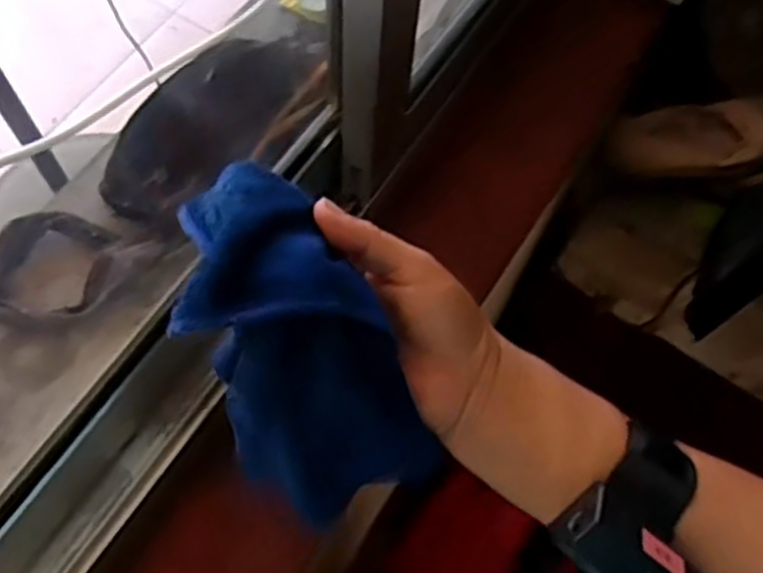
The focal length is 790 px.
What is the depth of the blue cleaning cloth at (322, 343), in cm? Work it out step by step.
Endpoints: (234, 163), (410, 482)
True size ≈ 16.7 cm
Size in the image = √((410 - 234)² + (482 - 163)²) = 364 px
Depth = focal length × true size / size in the image = 790 × 16.7 / 364 = 36.2 cm
